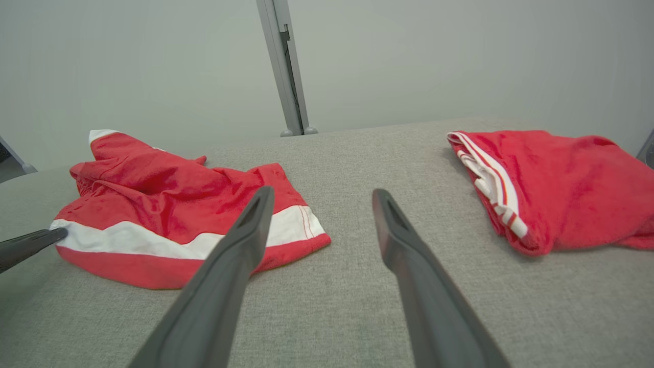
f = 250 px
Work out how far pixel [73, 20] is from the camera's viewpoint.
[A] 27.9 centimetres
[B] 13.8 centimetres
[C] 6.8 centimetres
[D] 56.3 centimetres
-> D
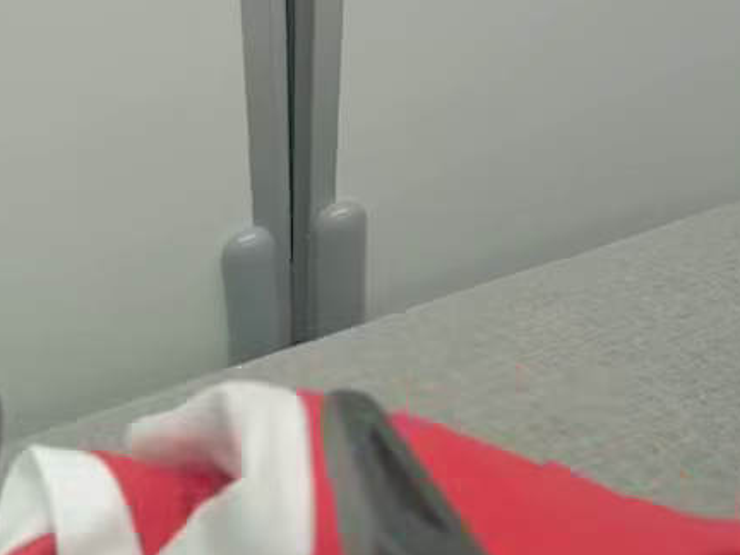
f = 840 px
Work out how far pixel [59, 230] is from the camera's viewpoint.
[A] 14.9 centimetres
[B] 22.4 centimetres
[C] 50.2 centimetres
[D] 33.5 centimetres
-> C
